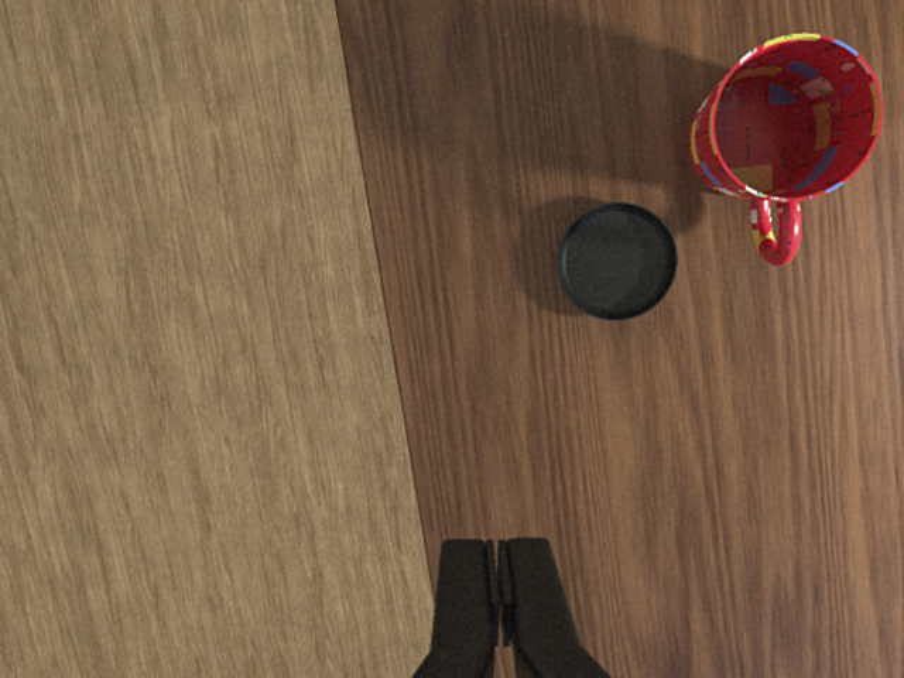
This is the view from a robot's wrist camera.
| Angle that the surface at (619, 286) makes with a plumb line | 90° |
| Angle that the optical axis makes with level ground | 78° |
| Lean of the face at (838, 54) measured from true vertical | 2° |
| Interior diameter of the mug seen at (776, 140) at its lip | 7.3 cm |
